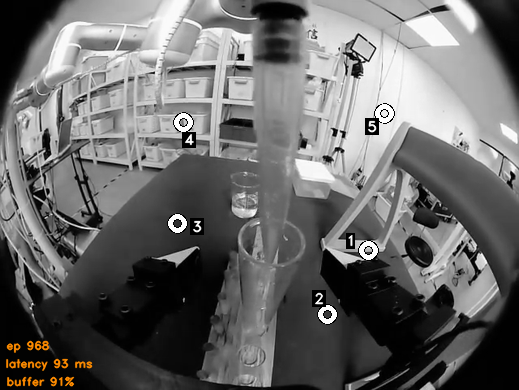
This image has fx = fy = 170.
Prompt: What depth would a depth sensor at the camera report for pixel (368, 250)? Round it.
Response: 12 inches

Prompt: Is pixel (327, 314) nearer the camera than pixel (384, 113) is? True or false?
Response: True

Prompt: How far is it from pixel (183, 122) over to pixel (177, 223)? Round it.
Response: 75 inches

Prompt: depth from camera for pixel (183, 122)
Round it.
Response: 71 inches

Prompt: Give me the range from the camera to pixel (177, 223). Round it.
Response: 13 inches

